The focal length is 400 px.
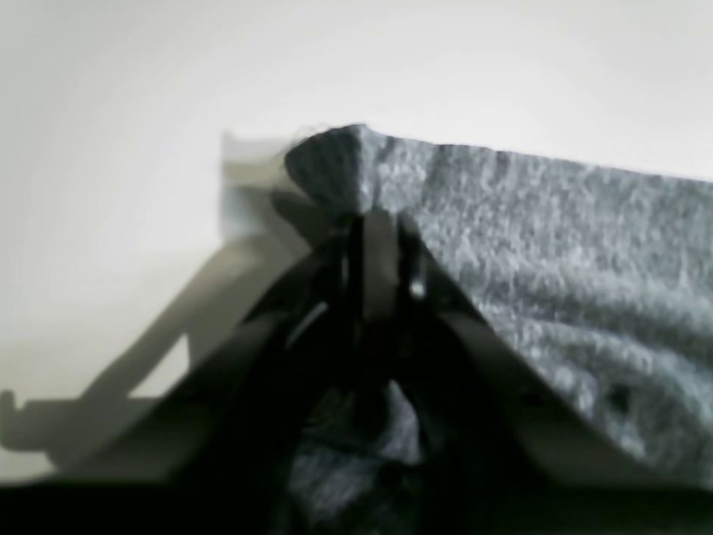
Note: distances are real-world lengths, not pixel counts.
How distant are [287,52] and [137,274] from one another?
0.092 meters

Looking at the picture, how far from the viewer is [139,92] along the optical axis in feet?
0.459

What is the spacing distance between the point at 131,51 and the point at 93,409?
11.9 cm

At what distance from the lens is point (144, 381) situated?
4.80 inches

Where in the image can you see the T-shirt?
[595, 244]

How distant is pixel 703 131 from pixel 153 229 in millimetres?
208

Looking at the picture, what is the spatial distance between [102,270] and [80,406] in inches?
1.61

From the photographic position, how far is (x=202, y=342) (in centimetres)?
12.5

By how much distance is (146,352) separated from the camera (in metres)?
0.124

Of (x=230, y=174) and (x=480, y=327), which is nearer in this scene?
(x=480, y=327)

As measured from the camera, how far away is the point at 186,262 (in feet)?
0.424

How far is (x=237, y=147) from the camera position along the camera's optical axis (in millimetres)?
137

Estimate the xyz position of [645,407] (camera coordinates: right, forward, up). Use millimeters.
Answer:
(98, 131, -47)

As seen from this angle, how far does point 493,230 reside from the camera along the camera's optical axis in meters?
0.136

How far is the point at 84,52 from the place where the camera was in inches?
5.57

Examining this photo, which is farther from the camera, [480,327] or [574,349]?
[574,349]

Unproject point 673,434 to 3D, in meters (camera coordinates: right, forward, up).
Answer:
(0.107, 0.130, -0.056)
